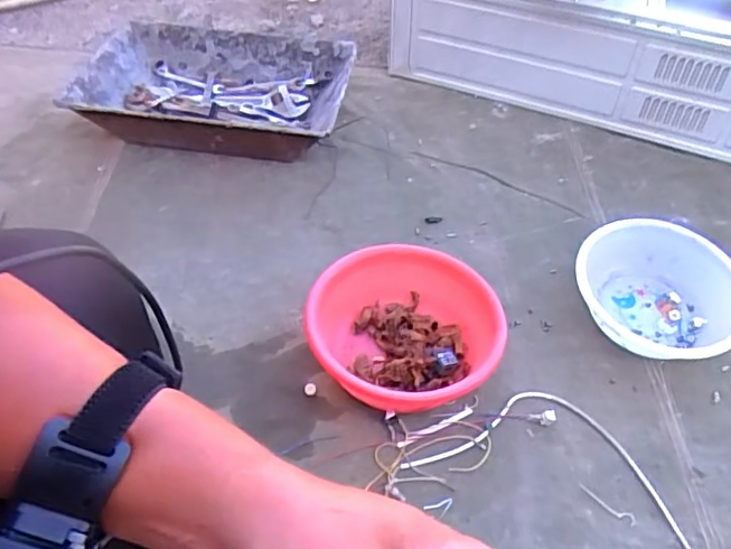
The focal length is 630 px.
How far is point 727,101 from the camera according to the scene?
104.2 cm

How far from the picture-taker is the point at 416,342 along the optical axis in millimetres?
883

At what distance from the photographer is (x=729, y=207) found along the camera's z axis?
1.050m

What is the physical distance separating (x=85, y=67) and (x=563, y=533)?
4.134 ft

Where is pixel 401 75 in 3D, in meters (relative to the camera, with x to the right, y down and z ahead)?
(0.078, -0.428, 1.348)

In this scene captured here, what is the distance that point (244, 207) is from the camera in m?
1.144

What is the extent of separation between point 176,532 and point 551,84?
3.583ft

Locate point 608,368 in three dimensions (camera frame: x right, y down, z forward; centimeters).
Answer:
(34.7, 13.3, 87.6)

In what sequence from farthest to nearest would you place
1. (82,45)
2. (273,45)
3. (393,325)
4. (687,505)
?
1. (82,45)
2. (273,45)
3. (393,325)
4. (687,505)

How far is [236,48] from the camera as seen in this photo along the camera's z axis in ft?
4.428

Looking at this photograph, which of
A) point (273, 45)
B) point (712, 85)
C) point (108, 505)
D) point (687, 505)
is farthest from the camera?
point (273, 45)

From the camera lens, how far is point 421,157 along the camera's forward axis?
1189 millimetres

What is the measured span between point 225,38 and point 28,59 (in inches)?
18.23

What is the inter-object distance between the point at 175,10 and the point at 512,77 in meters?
1.037

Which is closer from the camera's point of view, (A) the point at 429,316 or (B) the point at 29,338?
(B) the point at 29,338

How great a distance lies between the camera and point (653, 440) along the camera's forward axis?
80.8cm

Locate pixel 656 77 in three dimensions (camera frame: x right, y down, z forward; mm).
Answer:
(510, -344, 1070)

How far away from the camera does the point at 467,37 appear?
3.868ft

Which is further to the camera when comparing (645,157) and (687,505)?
(645,157)

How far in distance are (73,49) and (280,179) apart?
2.110ft

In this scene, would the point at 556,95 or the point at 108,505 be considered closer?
the point at 108,505

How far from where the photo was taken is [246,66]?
4.517ft

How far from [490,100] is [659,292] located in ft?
1.749
